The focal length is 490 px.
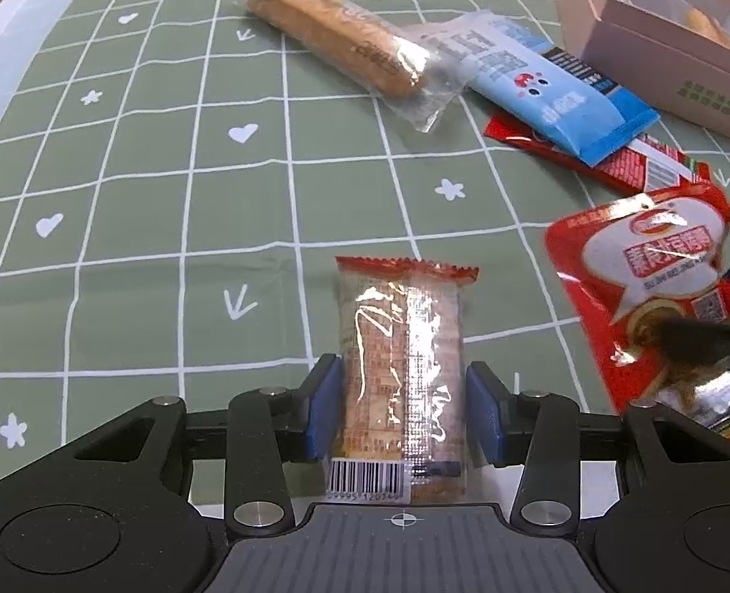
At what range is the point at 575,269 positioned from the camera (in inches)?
7.68

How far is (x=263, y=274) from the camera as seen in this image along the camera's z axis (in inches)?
7.43

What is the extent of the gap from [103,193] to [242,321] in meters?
0.10

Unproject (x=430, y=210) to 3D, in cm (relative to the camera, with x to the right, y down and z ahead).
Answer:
(2.9, -3.8, 21.2)

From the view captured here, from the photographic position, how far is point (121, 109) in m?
0.23

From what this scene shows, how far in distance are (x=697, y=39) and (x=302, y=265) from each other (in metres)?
0.28

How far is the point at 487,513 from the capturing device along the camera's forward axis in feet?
0.21

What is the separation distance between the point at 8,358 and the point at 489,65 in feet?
0.91

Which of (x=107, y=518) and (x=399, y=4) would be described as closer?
(x=107, y=518)

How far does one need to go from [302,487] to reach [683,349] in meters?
0.14

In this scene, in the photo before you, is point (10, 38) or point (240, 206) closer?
point (240, 206)

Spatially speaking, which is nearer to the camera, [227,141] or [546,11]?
[227,141]

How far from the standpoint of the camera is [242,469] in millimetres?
75

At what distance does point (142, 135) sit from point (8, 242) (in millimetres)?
89

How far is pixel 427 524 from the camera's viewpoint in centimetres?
6.4

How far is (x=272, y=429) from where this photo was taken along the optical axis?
87 millimetres

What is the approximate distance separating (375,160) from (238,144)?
67 mm

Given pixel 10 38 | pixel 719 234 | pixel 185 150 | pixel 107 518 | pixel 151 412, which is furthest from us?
pixel 10 38

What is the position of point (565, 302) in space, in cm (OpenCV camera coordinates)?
(8.3, 0.3, 19.2)

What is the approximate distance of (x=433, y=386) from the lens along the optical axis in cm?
13.9

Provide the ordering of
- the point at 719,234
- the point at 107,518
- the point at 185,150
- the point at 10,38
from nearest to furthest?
the point at 107,518 < the point at 719,234 < the point at 185,150 < the point at 10,38

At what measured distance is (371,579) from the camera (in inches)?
2.09

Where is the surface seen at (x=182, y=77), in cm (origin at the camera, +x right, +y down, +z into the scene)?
(-10.9, -12.4, 25.0)
